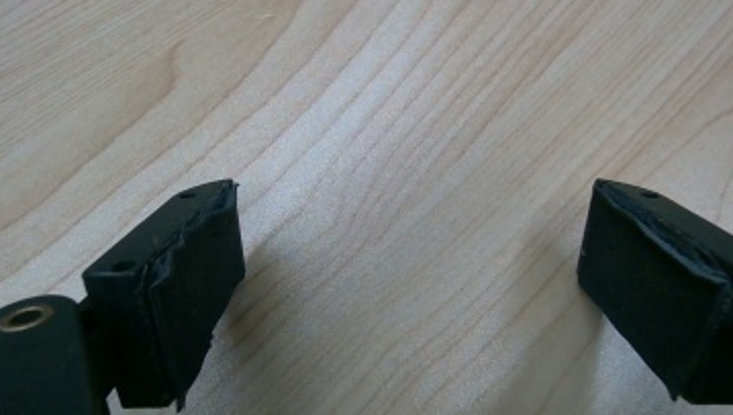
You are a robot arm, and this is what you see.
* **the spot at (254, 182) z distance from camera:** 0.113 m
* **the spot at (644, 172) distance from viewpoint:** 0.112 m
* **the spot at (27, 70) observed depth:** 0.130 m
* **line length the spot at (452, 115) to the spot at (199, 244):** 0.075 m
